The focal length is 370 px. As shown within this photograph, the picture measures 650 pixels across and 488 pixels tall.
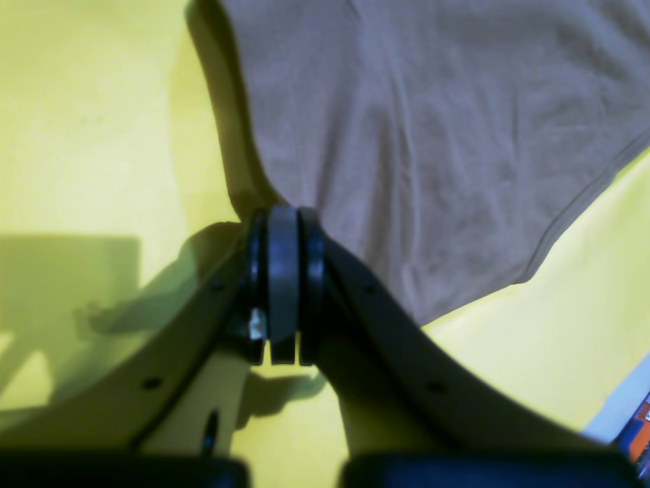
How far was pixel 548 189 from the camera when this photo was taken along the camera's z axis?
0.796 ft

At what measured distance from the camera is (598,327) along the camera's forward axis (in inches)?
12.85

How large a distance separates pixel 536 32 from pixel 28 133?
23.3 cm

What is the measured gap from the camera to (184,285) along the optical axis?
13.1cm

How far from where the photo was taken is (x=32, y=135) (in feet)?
0.33

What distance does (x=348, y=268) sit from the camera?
0.09 m

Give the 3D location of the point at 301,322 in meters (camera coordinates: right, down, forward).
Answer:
(-0.006, 0.020, 0.096)

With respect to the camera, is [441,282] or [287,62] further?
[441,282]

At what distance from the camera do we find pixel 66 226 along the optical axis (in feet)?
0.35

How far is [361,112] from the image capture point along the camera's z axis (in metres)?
0.15

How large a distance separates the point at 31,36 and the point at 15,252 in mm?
62

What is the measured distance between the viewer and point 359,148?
0.16 metres

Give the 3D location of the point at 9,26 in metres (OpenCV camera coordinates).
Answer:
(-0.086, -0.059, 0.092)

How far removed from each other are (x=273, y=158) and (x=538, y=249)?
19.4 cm

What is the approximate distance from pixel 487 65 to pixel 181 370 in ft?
0.67

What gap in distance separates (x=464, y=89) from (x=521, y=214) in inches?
3.42

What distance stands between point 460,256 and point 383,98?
98mm

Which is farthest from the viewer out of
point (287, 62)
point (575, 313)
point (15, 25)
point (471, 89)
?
point (575, 313)

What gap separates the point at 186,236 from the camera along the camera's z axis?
0.13 m

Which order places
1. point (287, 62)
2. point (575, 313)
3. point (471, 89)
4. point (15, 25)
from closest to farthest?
point (15, 25)
point (287, 62)
point (471, 89)
point (575, 313)

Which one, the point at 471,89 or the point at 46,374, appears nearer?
the point at 46,374

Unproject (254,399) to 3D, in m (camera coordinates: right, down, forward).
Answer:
(-0.030, 0.067, 0.157)
